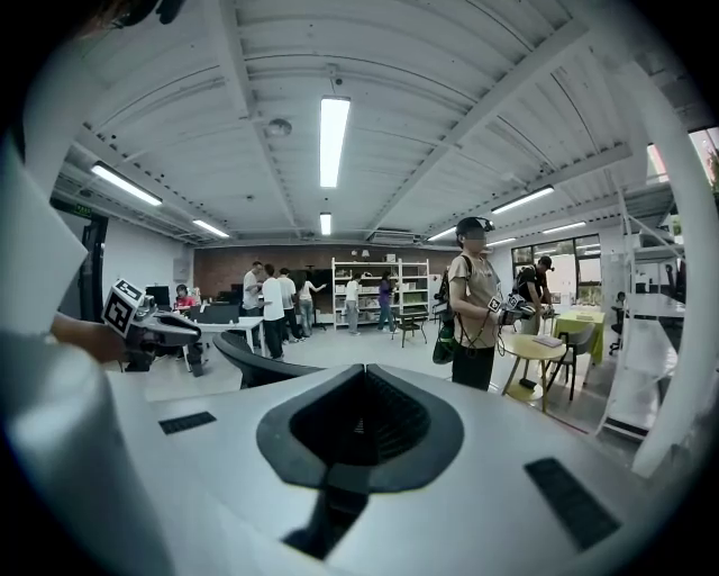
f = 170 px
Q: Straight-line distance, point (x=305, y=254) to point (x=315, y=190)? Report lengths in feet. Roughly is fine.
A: The actual distance between point (x=305, y=254) and point (x=315, y=190) is close to 8 feet.
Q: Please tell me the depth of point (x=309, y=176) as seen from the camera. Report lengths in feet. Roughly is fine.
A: Seen from the camera, point (x=309, y=176) lies at a depth of 8 feet.
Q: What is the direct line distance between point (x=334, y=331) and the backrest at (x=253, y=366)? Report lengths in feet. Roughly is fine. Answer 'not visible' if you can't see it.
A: The vector from point (x=334, y=331) to the backrest at (x=253, y=366) has a length of 15 feet.
